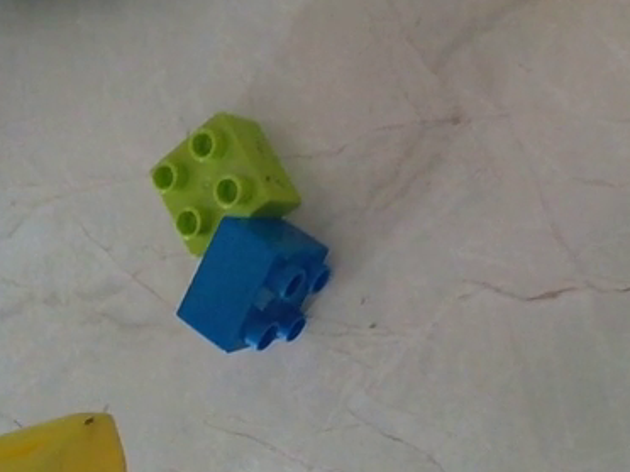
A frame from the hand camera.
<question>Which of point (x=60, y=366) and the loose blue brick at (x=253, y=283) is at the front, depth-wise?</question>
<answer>The loose blue brick at (x=253, y=283)</answer>
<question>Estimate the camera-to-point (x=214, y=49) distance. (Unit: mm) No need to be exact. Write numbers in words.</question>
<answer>Two hundred nineteen millimetres</answer>
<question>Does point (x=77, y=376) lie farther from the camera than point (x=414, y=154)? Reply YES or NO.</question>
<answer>YES</answer>
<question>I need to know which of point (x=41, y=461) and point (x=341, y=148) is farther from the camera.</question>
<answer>Point (x=341, y=148)</answer>
